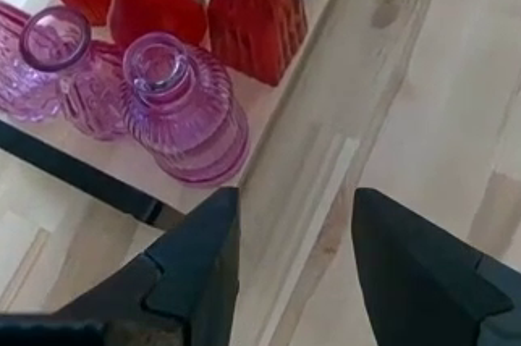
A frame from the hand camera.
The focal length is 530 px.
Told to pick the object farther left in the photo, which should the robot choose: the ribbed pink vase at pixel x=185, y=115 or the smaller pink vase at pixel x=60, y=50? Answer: the smaller pink vase
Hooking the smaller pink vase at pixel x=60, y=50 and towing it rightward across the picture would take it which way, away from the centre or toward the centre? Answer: toward the centre
